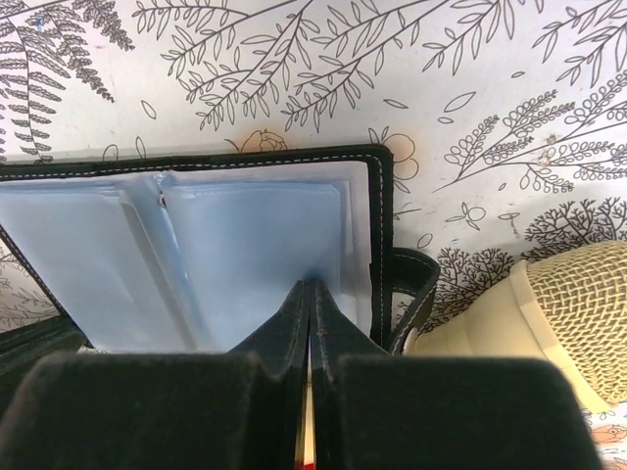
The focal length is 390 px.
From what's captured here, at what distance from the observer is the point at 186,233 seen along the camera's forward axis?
142 mm

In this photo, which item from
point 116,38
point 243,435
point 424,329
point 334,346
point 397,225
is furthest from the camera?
point 424,329

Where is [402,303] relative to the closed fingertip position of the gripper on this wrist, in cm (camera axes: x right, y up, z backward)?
(3.8, -0.7, -1.0)

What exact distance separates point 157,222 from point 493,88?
0.391 feet

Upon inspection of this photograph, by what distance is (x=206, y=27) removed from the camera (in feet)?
0.353

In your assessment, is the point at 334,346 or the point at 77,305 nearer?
the point at 334,346

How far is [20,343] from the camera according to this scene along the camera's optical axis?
0.165 metres

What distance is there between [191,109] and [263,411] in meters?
0.106

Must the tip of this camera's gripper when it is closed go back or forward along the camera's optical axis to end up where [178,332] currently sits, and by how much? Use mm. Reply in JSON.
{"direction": "forward", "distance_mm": 26}

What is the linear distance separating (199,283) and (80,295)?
58 mm

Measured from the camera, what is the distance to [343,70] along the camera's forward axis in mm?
110

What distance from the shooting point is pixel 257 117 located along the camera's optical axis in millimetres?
121

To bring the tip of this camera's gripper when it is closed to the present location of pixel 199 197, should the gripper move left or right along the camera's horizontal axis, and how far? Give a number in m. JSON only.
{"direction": "left", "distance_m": 0.038}

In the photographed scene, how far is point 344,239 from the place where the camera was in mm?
136

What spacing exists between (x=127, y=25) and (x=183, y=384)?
0.115 m

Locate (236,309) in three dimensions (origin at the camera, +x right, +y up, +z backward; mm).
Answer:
(-33, -30, -161)

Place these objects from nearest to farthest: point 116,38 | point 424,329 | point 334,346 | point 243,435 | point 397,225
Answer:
point 243,435
point 334,346
point 116,38
point 397,225
point 424,329

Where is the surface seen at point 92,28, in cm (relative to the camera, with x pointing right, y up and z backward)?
(-6.5, 6.2, -11.1)

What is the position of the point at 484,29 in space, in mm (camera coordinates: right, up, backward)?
(45, 55, -100)

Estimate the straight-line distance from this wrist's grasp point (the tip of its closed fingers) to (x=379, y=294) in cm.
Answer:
2.7

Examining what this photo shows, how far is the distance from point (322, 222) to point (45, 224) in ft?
0.350

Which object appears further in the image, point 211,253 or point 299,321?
point 211,253

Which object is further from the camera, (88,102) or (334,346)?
(88,102)

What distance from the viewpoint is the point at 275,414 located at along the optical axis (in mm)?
48

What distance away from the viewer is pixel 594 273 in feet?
0.360

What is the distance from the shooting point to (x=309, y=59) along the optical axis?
0.109 metres

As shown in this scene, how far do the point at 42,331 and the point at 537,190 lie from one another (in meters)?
0.210
